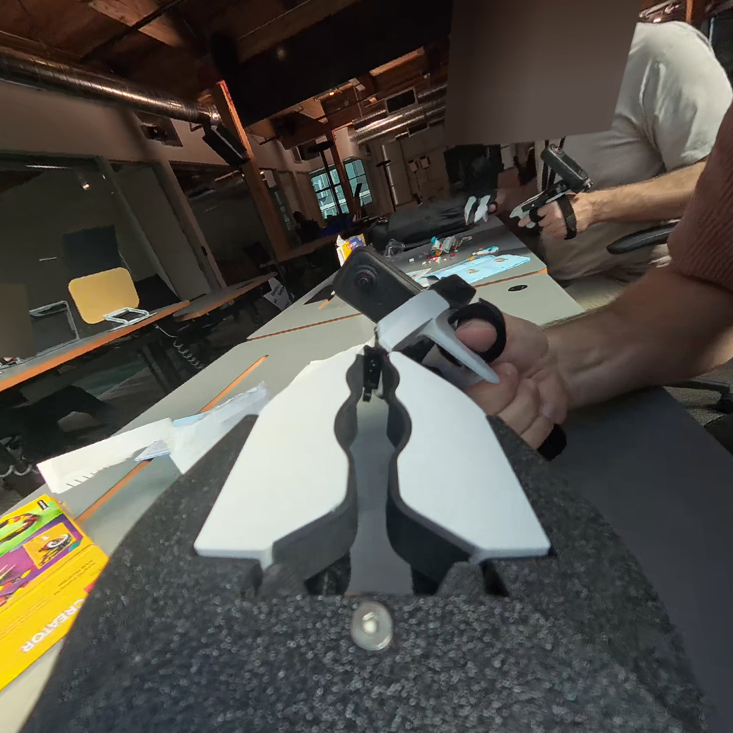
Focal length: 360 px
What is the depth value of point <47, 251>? approximately 378.1 centimetres
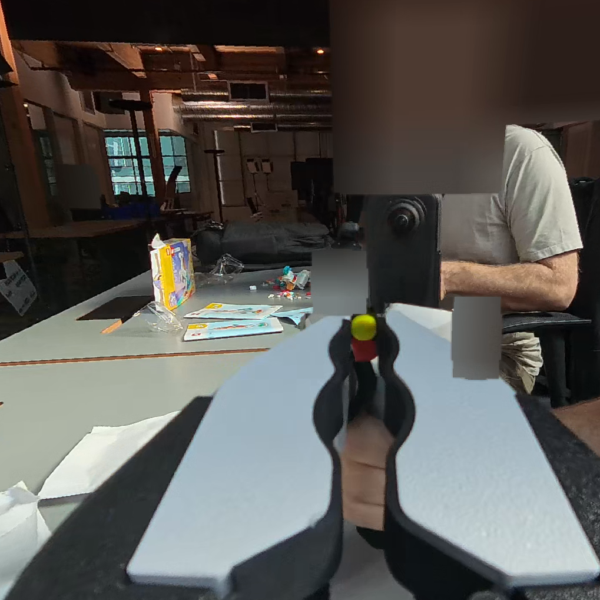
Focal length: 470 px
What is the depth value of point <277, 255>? approximately 167.5 centimetres
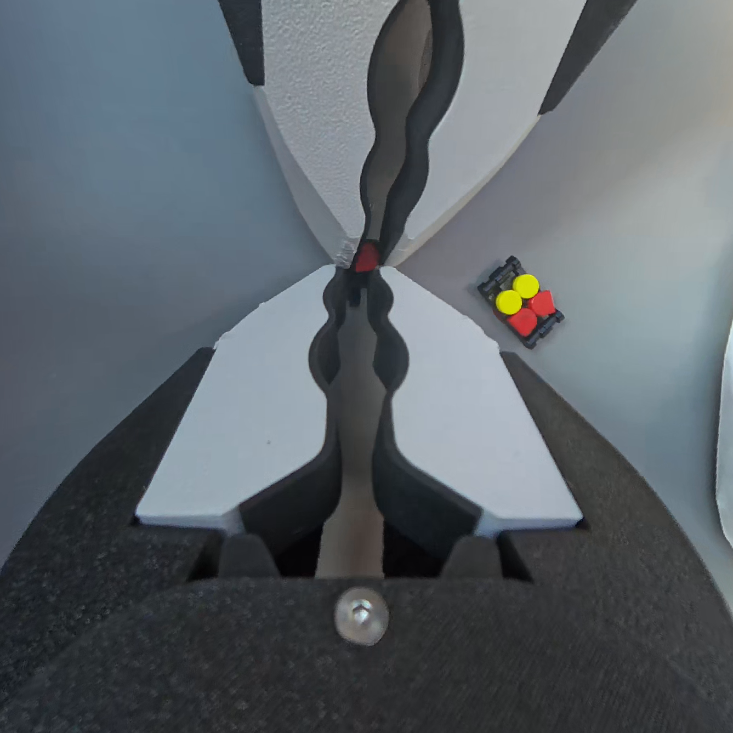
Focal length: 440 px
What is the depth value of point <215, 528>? approximately 6.5 centimetres
